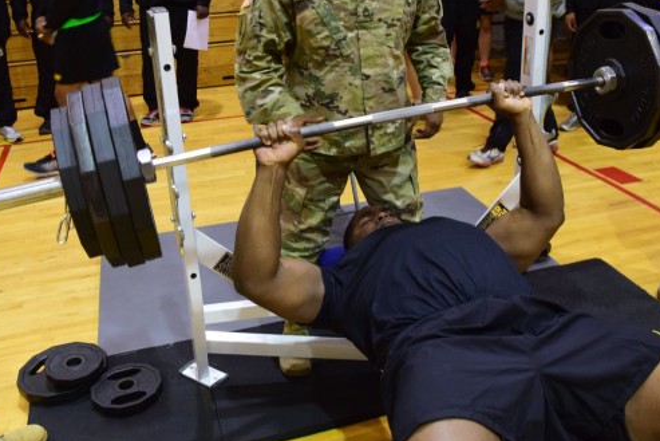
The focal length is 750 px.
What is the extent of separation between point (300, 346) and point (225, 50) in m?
4.44

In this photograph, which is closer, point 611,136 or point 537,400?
point 537,400

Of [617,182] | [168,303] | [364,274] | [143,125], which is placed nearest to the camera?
[364,274]

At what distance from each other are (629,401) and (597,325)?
0.21 m

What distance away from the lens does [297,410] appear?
2.45 metres

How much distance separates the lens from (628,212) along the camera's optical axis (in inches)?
149

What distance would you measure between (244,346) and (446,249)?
35.0 inches

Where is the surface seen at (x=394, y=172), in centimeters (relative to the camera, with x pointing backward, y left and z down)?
(-255, -22, -17)

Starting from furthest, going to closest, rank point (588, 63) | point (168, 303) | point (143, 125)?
point (143, 125) > point (168, 303) > point (588, 63)

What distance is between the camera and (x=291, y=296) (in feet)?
6.49

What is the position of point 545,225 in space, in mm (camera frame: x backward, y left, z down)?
(-2156, -631, 16)

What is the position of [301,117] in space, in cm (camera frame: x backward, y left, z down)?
(-196, 7, -27)

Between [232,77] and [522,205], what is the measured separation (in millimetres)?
4700

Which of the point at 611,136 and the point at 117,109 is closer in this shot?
the point at 117,109

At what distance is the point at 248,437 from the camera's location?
234 centimetres

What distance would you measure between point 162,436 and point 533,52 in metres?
1.82

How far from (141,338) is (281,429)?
30.8 inches

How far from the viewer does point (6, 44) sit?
5.71 m

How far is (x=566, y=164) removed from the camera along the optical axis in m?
4.48

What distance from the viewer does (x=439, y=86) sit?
2538mm

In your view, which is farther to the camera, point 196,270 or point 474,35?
point 474,35

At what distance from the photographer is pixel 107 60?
4.34m

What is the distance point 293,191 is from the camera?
253cm
